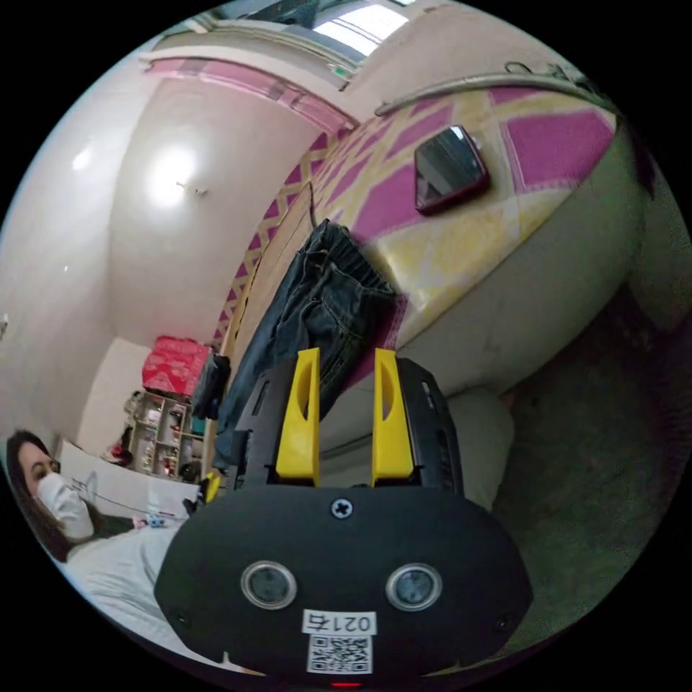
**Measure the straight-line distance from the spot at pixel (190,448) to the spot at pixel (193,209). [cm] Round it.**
328 centimetres

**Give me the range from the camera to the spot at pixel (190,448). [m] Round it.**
2.42 metres

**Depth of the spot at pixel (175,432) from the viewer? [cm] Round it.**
236 centimetres

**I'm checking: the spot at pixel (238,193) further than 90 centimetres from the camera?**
yes

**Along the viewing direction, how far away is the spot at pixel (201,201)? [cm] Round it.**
141 centimetres

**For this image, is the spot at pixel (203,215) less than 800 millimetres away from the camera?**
no

